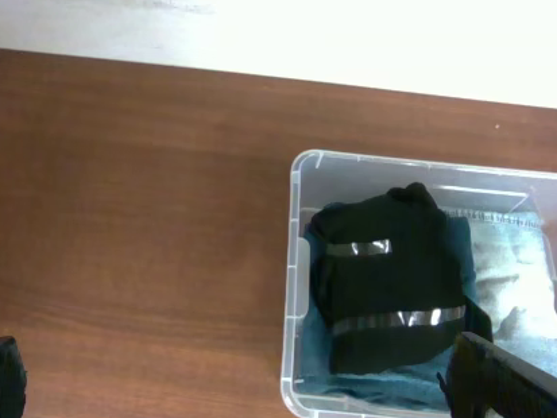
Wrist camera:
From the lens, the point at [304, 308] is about 46.2 centimetres away.
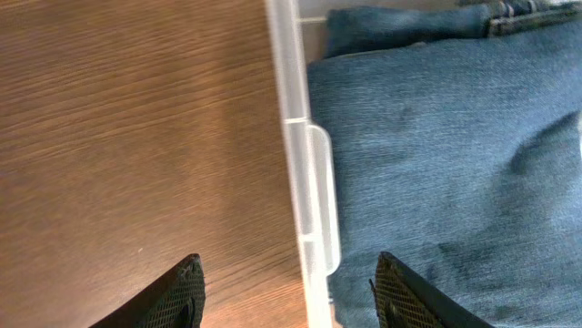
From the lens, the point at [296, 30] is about 23.9 centimetres away.
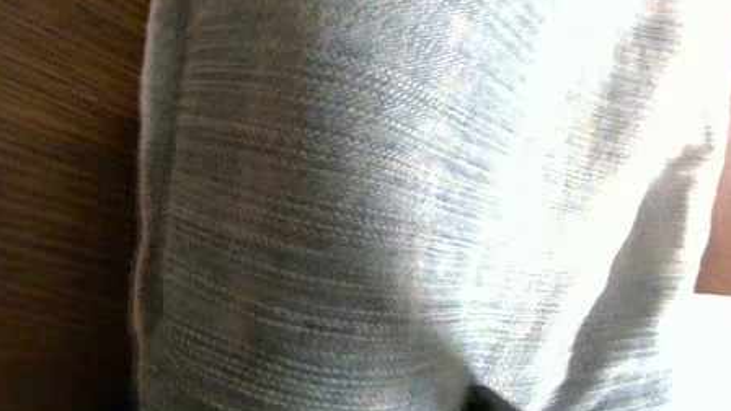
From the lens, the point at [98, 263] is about 8.9 centimetres away.
